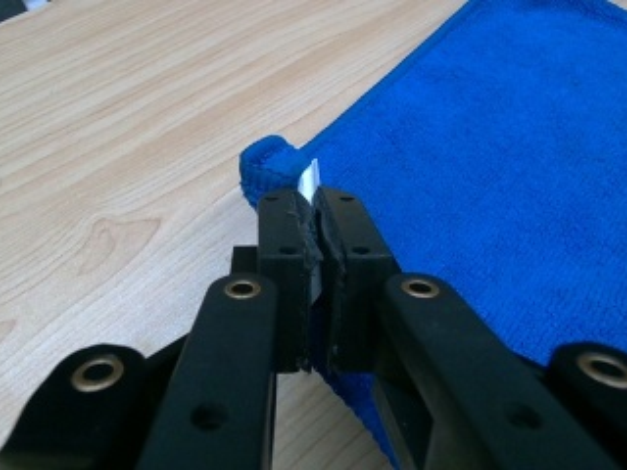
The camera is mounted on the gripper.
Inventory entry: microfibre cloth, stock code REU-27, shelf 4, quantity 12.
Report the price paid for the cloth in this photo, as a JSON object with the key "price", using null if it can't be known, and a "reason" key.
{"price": null, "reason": "The photo doesn't show what was paid for the cloth."}
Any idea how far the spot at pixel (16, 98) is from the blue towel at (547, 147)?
26.1 centimetres.
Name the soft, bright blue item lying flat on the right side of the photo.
A towel or cleaning cloth
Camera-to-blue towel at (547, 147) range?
19.9 centimetres.
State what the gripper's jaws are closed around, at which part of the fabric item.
The white tag near its corner
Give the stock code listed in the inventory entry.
REU-27
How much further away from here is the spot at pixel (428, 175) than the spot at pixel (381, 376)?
10.6 centimetres.
